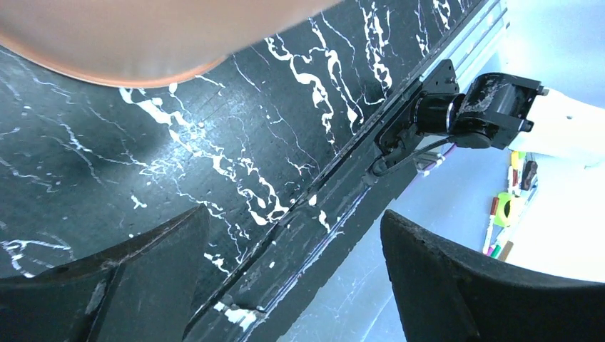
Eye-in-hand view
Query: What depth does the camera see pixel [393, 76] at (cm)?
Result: approximately 43.1 cm
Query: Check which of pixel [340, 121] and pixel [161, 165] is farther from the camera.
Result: pixel [340, 121]
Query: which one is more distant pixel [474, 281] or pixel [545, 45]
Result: pixel [545, 45]
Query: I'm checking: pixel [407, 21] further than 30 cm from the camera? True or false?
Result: true
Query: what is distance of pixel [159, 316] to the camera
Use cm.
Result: approximately 9.8 cm
